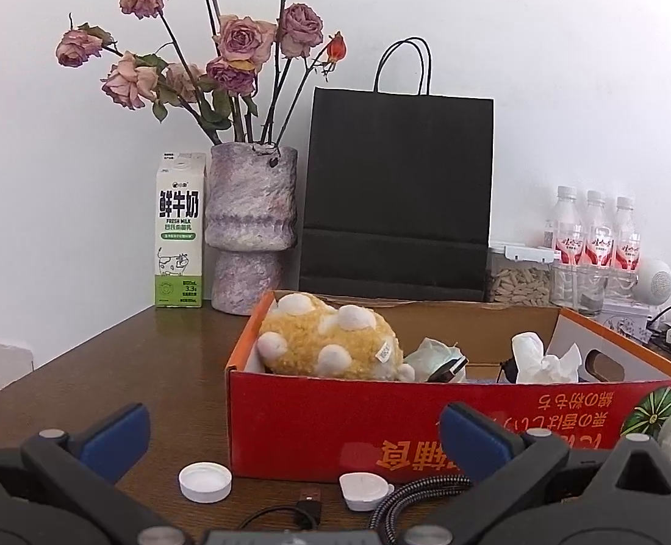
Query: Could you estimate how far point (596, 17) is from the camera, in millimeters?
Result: 636
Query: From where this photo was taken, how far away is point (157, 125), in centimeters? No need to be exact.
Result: 71
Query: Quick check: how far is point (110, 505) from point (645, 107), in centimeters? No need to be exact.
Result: 92
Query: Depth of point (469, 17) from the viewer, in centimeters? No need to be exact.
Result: 66
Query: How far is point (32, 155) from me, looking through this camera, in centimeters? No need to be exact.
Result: 72
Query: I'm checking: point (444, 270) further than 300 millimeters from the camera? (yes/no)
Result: Yes.
